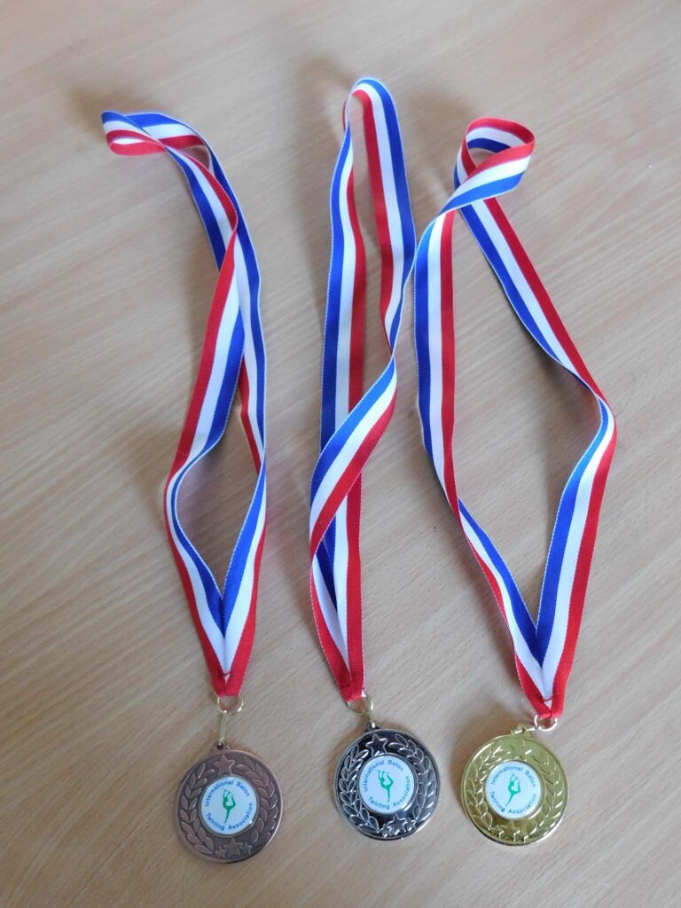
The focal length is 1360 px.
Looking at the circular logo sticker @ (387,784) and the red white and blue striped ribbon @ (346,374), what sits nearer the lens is the circular logo sticker.
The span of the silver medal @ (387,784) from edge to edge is 4.9 cm.
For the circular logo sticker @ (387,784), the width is 2.5 cm.
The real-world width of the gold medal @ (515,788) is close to 4.9 cm.
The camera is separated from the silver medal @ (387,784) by 58.8 cm.
